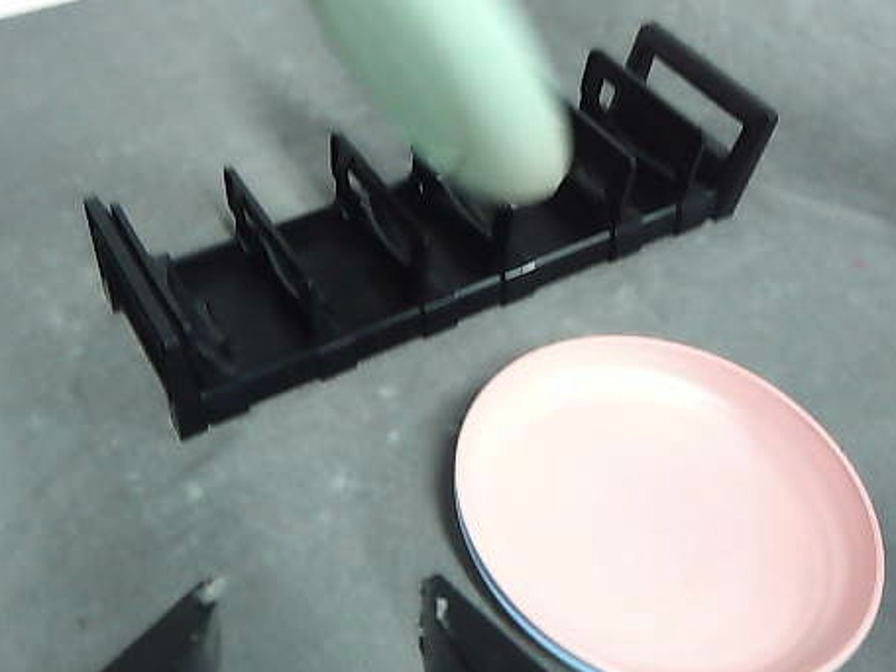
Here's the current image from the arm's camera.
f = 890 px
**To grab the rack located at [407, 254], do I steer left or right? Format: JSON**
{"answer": "right"}

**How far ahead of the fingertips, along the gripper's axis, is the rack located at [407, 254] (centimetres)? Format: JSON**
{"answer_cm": 40.8}

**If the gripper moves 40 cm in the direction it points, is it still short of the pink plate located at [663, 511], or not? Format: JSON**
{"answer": false}

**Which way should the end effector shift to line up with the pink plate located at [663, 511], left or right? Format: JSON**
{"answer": "right"}

